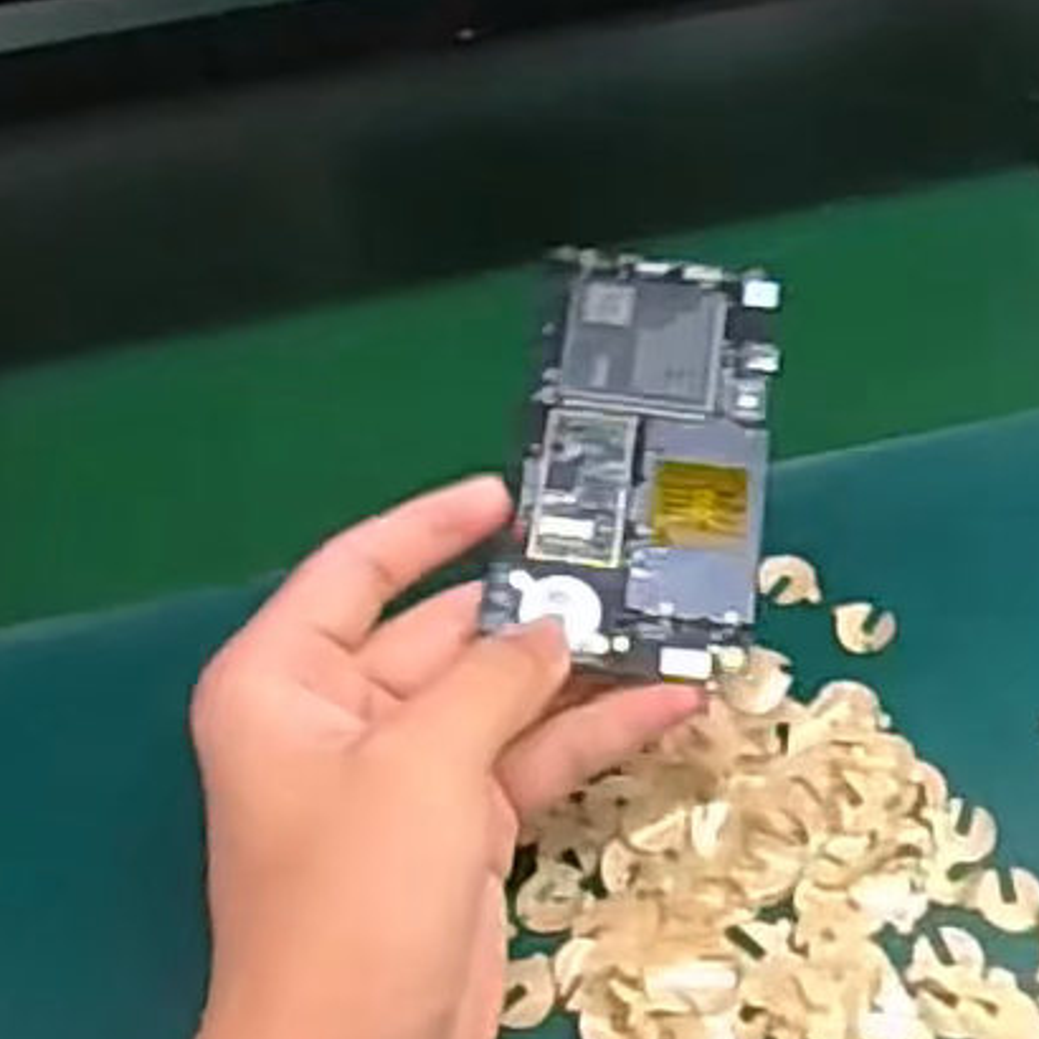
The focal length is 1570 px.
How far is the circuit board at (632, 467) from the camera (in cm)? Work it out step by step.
Opposite edges: (665, 261), (610, 675)
Real size: about 11.0 cm
Size in the image = sqrt((665 - 610)^2 + (675 - 261)^2) = 418 px
Distance = focal length * real size / size in the image = 1570 * 11.0 / 418 = 41.3 cm
